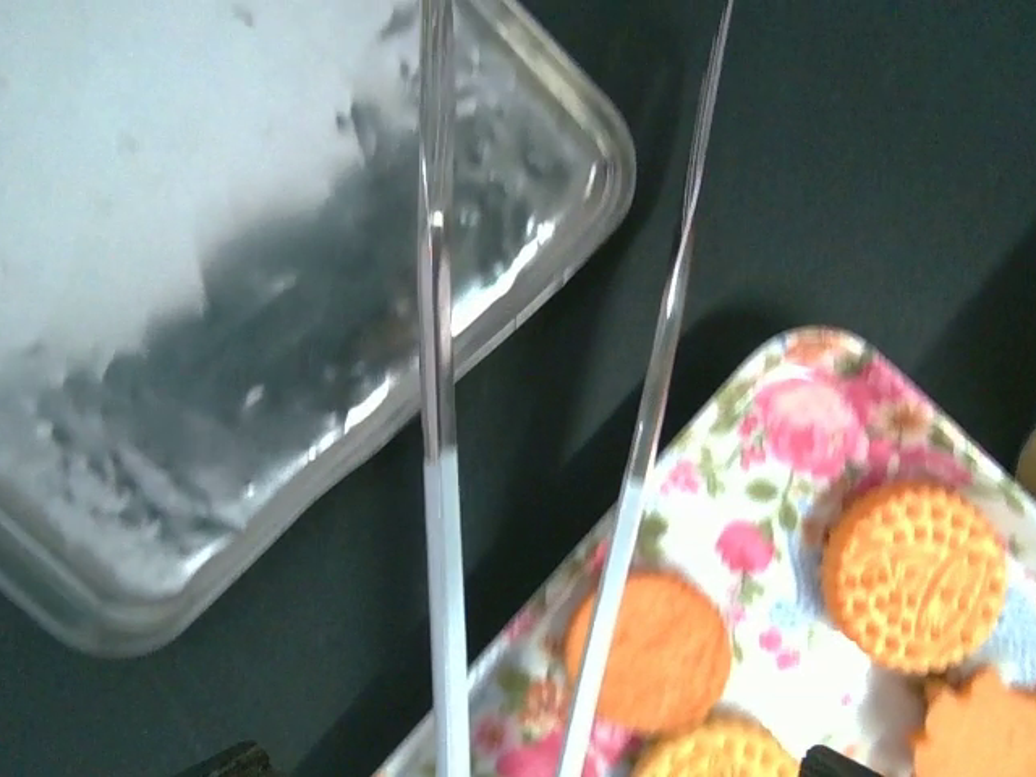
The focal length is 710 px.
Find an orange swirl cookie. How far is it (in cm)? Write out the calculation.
Location: (913, 567)
Edges: (846, 513), (985, 638)
Size in the image = √((985 − 846)² + (638 − 513)²) = 187 px
Real size ≈ 4.9 cm
Distance = focal length × real size ÷ size in the image = 710 × 4.9 ÷ 187 = 18.6 cm
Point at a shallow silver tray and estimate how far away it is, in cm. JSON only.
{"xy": [131, 165], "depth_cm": 16.8}
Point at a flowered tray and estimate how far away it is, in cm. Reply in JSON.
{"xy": [818, 428], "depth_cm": 18.6}
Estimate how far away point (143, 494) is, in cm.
17.2
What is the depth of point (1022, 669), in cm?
19.0
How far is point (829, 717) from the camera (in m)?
0.188
